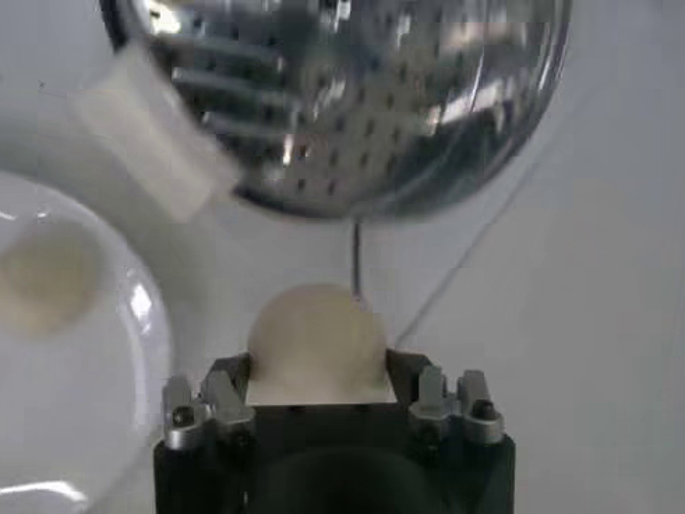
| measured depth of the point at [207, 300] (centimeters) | 44.5 |
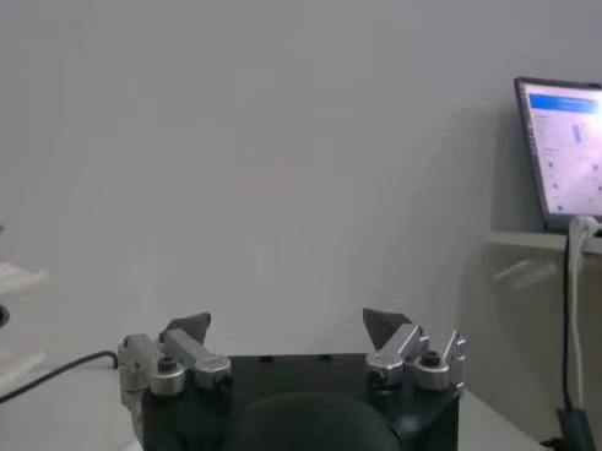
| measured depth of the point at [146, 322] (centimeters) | 58.8 |
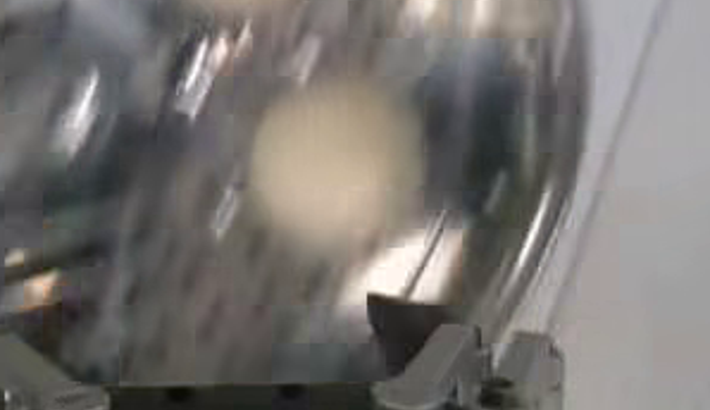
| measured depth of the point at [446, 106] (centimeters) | 34.7 |
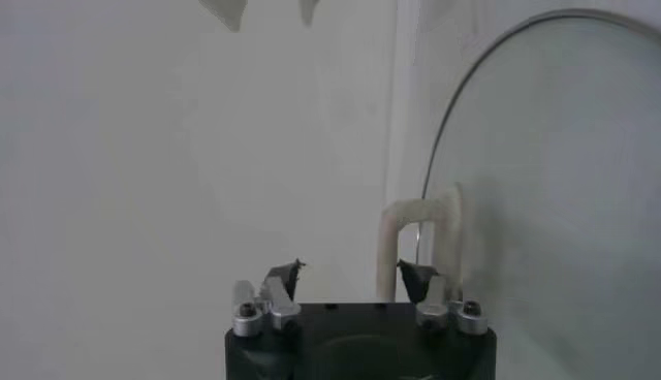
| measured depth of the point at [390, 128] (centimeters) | 52.0 |
